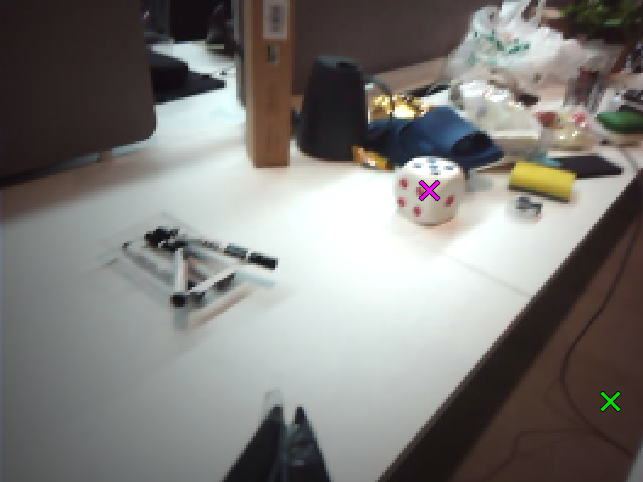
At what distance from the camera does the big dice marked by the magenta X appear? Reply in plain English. Looks like 67.0 centimetres.
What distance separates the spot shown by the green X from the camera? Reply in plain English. Looks like 126.4 centimetres.
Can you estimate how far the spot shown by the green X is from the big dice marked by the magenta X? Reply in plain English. Somewhere around 100.7 centimetres.
